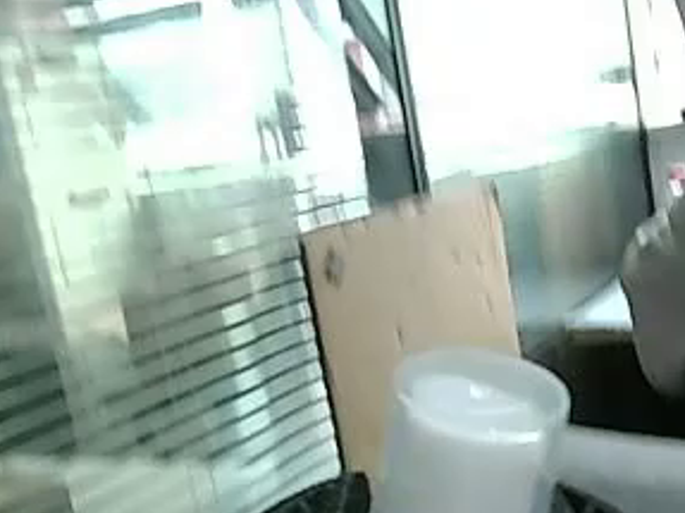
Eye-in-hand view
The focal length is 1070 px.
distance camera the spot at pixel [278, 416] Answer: 111.9 centimetres
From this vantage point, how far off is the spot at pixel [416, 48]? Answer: 139.6 centimetres
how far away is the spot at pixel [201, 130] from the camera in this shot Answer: 106.8 centimetres
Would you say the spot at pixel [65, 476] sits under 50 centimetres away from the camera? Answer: No
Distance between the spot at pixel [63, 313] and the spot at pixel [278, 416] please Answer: 27.9 centimetres
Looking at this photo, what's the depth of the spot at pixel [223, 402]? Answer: 105.7 centimetres
